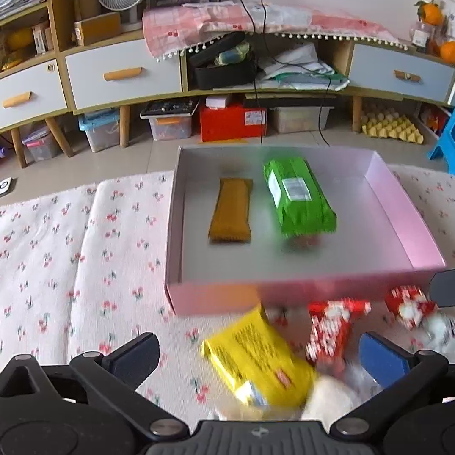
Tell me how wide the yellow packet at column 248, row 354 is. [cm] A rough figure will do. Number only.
5
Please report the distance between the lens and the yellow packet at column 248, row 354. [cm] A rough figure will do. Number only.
22
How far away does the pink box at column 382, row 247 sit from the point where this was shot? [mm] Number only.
326
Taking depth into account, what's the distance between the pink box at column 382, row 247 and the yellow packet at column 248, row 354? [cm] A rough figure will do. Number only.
20
